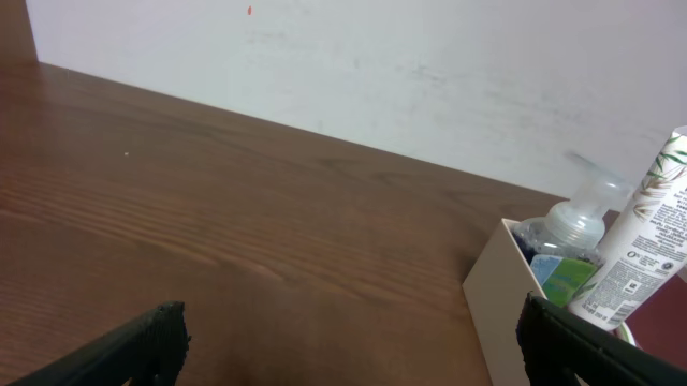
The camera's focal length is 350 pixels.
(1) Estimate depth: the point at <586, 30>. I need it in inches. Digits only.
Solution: 19.6
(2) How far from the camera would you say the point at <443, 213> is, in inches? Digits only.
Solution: 19.3
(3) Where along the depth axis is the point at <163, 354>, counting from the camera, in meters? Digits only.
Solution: 0.083
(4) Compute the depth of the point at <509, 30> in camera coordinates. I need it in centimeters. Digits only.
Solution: 50.5
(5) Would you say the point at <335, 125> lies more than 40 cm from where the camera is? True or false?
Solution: True
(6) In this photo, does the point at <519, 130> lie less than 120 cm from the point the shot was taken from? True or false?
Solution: True
